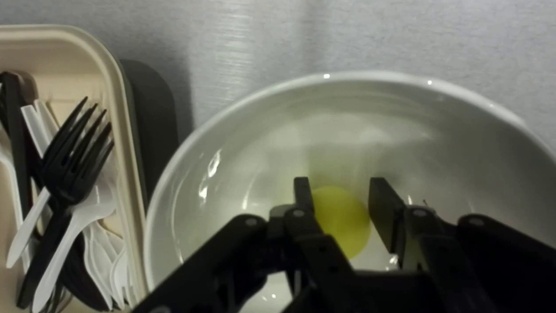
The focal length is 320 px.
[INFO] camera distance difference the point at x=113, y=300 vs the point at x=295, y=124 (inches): 2.4
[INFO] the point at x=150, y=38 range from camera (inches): 7.4
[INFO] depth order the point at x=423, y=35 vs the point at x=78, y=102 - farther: point at x=78, y=102
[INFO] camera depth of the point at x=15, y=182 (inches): 8.9
